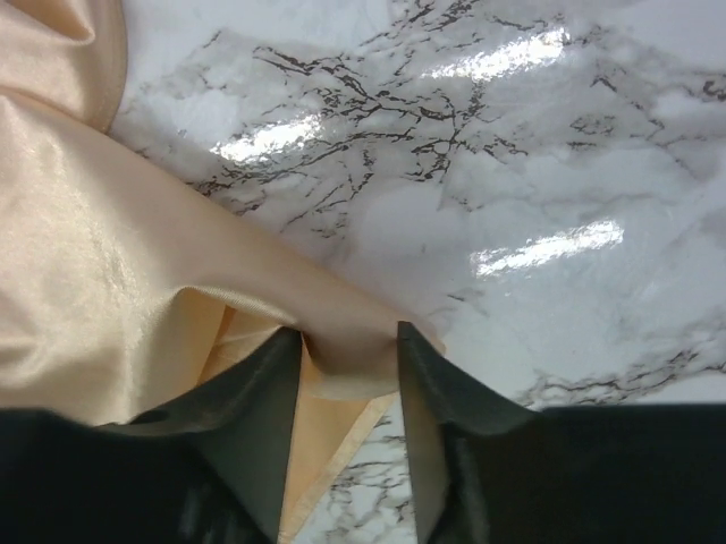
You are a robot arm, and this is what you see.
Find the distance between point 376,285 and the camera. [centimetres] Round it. 18 cm.
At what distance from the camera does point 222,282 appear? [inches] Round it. 5 in.
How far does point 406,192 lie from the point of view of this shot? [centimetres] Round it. 16 cm.
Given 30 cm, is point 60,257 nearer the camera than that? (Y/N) Y.
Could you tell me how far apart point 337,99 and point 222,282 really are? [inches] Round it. 3 in.
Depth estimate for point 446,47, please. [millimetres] 145 mm.
